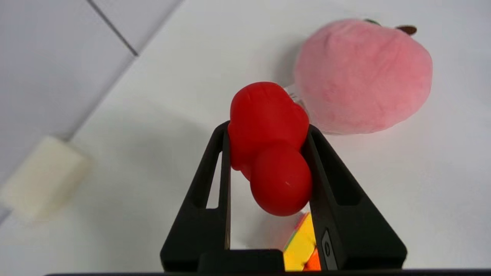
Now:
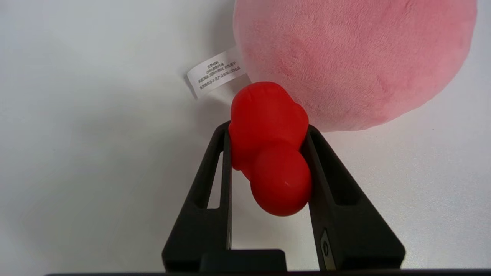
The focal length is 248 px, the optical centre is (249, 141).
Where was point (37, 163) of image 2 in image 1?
[170, 151]
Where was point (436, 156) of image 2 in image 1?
[427, 154]
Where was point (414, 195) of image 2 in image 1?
[411, 178]
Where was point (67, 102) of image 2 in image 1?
[188, 115]
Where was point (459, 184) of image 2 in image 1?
[442, 171]
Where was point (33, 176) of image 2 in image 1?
[168, 159]
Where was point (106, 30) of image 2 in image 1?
[211, 71]
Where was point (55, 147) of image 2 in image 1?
[181, 142]
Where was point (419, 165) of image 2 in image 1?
[415, 159]
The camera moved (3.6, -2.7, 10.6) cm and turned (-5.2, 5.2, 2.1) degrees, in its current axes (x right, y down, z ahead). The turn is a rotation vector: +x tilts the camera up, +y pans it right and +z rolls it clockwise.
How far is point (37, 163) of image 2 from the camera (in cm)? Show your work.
Match in image 1: (170, 151)
Lens distortion: small
Corrected for the turn = (170, 151) rotated by (5.2, -5.2, -2.1) degrees = (144, 132)
Parallax in x = 144 − 37 = 107 px
Pixels from centre = 144 − 249 = -105 px
Depth = (focal length × move right − pixels from centre × move ahead) / parallax = (248 × 3.6 − (-105) × 10.6) / 107 = (892.8 − (-1113)) / 107 = 2005.8 / 107 = 18.7 cm
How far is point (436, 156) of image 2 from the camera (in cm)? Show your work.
Match in image 1: (427, 154)
Lens distortion: small
Corrected for the turn = (427, 154) rotated by (5.2, -5.2, -2.1) degrees = (395, 126)
Parallax in x = 395 − 436 = -41 px
Pixels from centre = 395 − 249 = 146 px
Depth = (focal length × move right − pixels from centre × move ahead) / parallax = (248 × 3.6 − 146 × 10.6) / (-41) = (892.8 − 1547.6) / (-41) = -654.8 / (-41) = 16.0 cm
